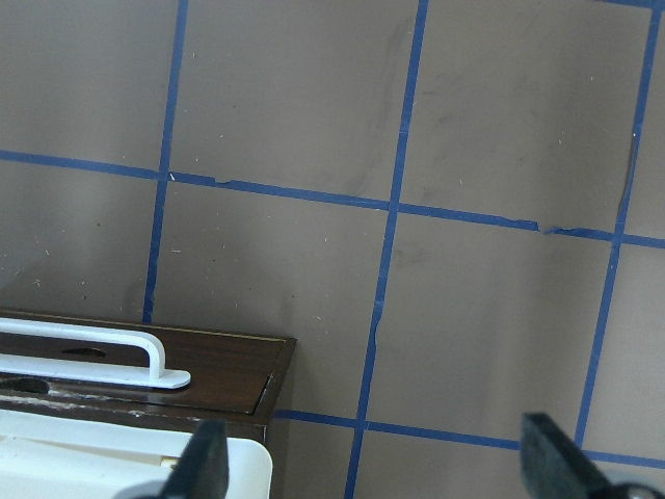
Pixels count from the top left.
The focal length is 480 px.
From the end effector fingertips to the white bar handle at x=156, y=376 it is 24.0 centimetres.
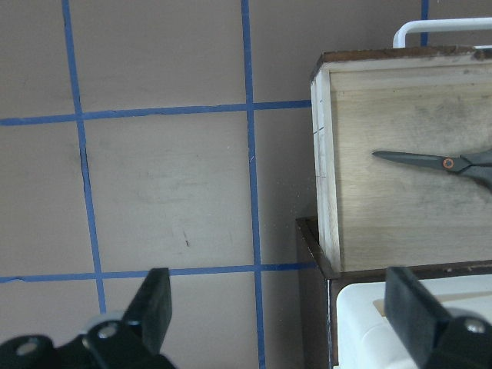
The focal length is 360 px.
From the end effector fingertips to the white bar handle at x=463, y=23 it is 34.1 centimetres.
